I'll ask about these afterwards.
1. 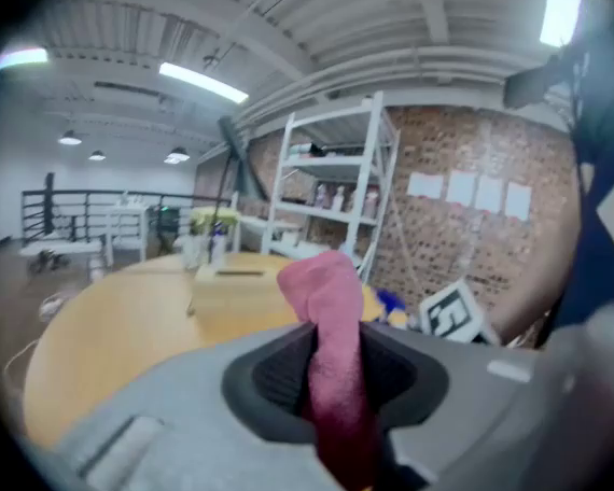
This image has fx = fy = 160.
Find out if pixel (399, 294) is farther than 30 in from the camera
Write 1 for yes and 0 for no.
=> 1
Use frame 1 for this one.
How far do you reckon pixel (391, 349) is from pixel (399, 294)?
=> 61.5 in
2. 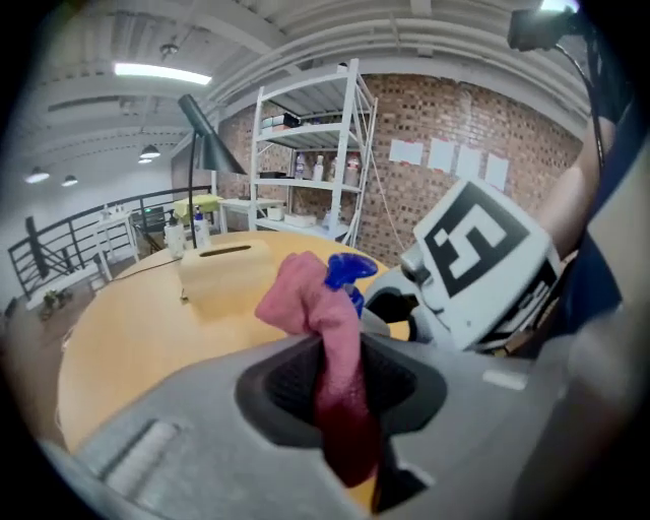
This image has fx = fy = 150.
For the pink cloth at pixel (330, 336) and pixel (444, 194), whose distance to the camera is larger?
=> pixel (444, 194)
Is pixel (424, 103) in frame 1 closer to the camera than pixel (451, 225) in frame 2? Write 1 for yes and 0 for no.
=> 0
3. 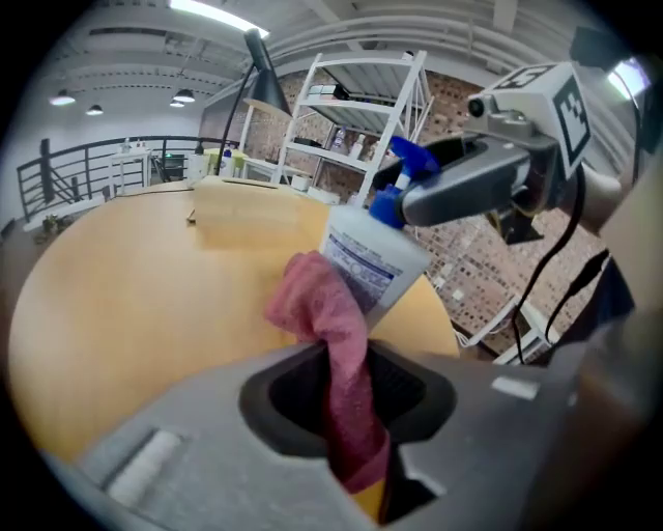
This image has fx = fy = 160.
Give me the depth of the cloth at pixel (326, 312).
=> 3.7 in
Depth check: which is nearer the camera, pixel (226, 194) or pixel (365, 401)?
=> pixel (365, 401)
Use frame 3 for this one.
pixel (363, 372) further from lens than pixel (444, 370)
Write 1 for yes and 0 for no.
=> 1
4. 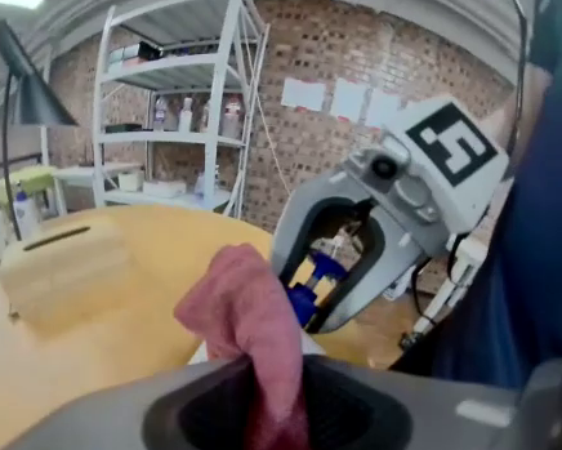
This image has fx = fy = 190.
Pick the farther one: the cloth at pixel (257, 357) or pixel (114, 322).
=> pixel (114, 322)
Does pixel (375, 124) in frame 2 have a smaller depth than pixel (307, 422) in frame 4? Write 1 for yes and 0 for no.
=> 0
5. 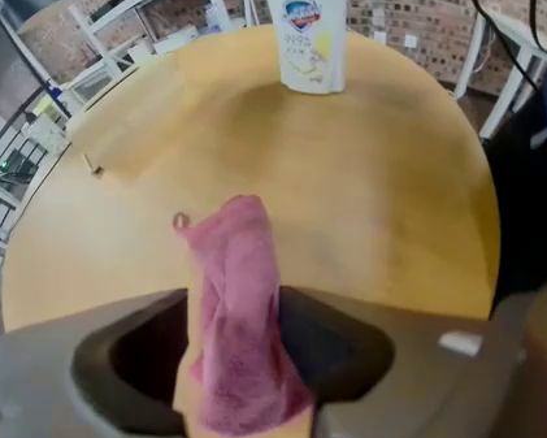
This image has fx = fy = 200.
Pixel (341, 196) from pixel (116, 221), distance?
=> 10.1 in
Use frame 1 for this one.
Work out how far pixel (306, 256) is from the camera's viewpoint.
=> 54.5 in
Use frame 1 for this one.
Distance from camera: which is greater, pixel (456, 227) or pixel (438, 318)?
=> pixel (456, 227)
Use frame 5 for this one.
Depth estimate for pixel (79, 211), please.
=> 8.4 in
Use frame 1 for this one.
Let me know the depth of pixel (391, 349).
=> 2.5 in
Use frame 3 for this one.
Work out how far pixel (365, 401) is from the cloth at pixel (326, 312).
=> 2.6 in
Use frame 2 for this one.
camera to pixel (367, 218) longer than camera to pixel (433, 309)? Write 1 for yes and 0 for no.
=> 1
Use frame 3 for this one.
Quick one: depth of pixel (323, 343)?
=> 3.5 in
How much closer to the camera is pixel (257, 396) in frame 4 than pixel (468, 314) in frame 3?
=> 46.1 in
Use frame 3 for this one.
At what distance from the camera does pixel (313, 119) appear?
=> 60.5 in
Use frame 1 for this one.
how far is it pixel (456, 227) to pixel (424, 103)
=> 48.9 in
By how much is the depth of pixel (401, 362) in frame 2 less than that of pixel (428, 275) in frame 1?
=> 43.4 in
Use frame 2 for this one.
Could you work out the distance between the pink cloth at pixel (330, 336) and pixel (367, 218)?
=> 58.4 in
